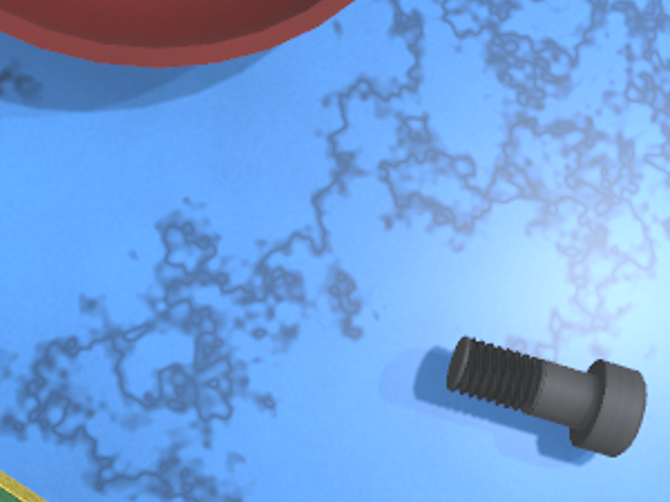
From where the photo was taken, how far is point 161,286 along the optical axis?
220 millimetres

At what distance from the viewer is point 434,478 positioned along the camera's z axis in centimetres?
22.2

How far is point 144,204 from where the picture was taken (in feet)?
0.727

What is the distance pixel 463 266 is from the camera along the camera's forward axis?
0.748 feet

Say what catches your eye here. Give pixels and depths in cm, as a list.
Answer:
- bolt (554,393): 21.4 cm

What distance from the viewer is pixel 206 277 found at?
0.726ft

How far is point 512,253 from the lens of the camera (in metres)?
0.230

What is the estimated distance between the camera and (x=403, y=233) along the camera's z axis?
0.746ft

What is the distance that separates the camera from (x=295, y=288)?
0.223 metres
